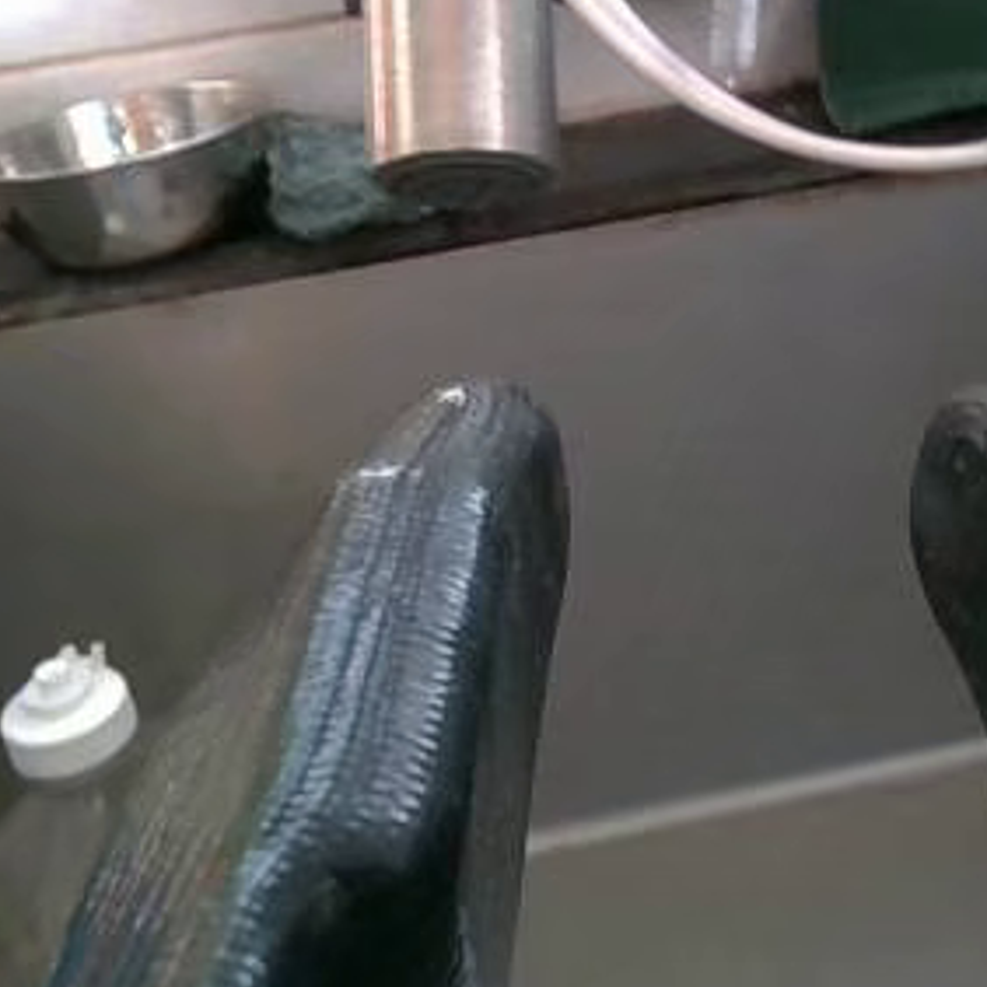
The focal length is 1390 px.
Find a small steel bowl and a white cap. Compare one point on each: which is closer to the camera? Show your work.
Small steel bowl: pixel (127, 180), depth ~ 37.3 cm
White cap: pixel (71, 715), depth ~ 32.4 cm
Compare the depths: 32.4 < 37.3
Answer: white cap
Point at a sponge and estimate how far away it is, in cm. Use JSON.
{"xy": [918, 47], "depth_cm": 42.8}
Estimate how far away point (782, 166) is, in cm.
40.4
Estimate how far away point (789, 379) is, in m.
0.423
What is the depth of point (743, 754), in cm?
48.1
